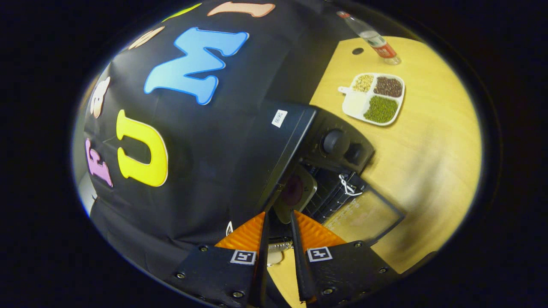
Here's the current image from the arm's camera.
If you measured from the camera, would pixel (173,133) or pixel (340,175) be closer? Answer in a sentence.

Between pixel (173,133) and pixel (340,175), the one that comes first in depth is pixel (340,175).

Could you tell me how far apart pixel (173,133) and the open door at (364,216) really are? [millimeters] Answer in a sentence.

The actual distance between pixel (173,133) and the open door at (364,216) is close to 585 millimetres.

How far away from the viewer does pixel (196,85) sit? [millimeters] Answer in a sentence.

The picture puts pixel (196,85) at a depth of 315 millimetres.

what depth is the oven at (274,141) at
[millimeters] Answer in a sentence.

The distance from the camera to the oven at (274,141) is 205 millimetres.

